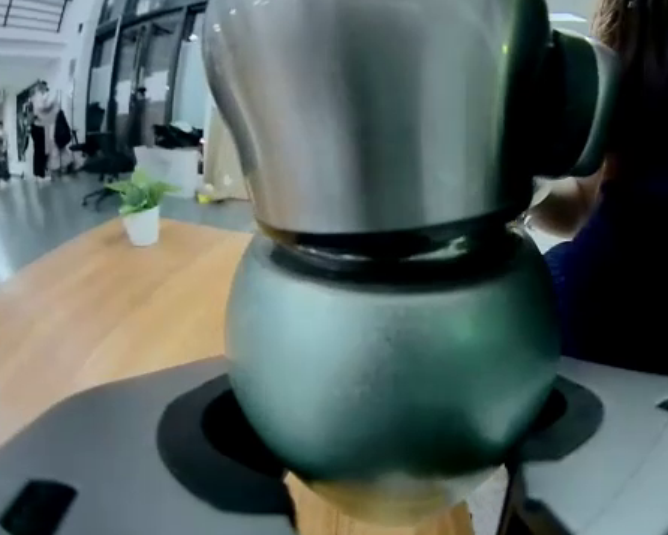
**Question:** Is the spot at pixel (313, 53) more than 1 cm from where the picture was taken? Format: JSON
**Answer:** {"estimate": true}

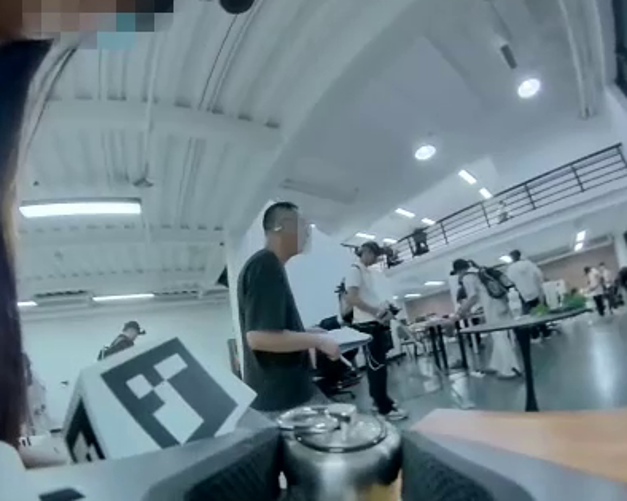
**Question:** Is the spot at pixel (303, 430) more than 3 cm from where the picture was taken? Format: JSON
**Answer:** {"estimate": true}

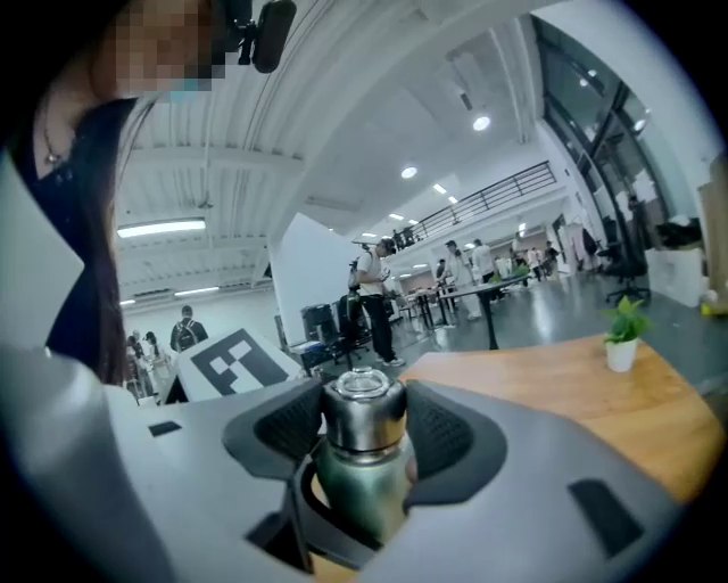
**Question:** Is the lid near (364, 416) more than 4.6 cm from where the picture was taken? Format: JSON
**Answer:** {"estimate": true}

